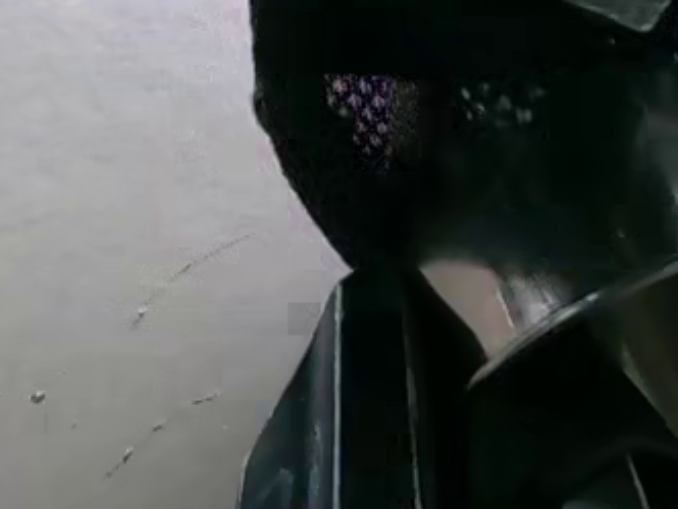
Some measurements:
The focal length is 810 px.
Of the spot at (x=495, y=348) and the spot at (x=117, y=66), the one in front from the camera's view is the spot at (x=495, y=348).
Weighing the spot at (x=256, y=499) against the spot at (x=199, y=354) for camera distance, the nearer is the spot at (x=256, y=499).
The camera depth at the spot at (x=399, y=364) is 66 mm.
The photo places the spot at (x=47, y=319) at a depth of 136 mm.
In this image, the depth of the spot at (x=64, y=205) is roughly 155 mm.
